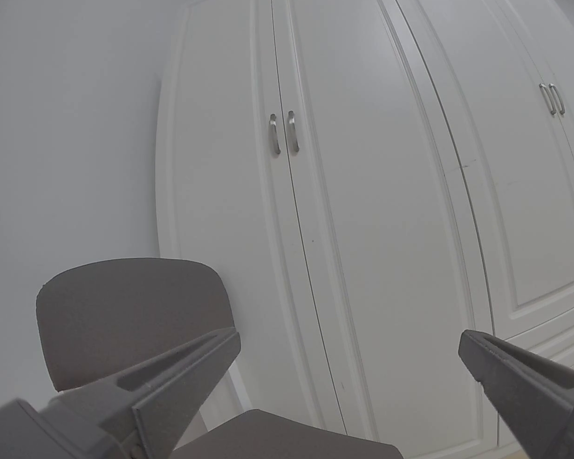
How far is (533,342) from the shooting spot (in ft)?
1.207

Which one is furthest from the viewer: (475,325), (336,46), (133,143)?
(133,143)

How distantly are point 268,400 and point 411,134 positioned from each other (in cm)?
73.8

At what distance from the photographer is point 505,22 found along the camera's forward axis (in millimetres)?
402

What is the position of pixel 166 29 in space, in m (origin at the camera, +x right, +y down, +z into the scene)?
(-0.693, -1.002, 0.996)

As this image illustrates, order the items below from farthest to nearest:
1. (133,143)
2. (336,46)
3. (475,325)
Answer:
(133,143), (336,46), (475,325)

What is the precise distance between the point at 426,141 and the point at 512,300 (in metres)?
0.446

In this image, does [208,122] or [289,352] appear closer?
[289,352]

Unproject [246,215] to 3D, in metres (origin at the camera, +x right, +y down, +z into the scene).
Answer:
(-0.097, -0.033, 0.580)

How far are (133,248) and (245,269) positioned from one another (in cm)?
48.0

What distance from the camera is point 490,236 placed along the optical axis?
16.62 inches

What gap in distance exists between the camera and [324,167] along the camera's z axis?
53.5cm

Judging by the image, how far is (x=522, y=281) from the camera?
0.391m

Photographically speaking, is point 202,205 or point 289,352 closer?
point 289,352

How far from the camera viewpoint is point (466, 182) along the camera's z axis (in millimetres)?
444

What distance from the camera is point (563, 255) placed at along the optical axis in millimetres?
354

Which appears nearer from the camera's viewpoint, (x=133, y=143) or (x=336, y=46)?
(x=336, y=46)

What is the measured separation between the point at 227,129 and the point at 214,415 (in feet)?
2.509

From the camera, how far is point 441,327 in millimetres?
445

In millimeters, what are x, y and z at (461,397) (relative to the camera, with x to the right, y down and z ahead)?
(393, 427, 417)

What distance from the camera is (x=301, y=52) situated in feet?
1.882

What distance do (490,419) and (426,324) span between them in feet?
1.205

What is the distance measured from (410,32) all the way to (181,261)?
83.6cm
